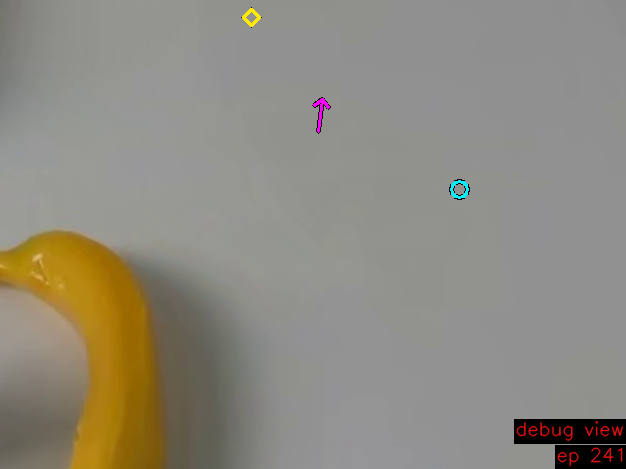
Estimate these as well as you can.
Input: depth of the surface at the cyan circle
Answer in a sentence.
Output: The depth of the surface at the cyan circle is 49.2 cm.
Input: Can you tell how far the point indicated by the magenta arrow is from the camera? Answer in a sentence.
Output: The camera is separated from the point indicated by the magenta arrow by 53.3 cm.
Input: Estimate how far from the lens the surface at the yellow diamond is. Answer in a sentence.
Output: The distance between the camera and the surface at the yellow diamond comes out to 57.7 cm.
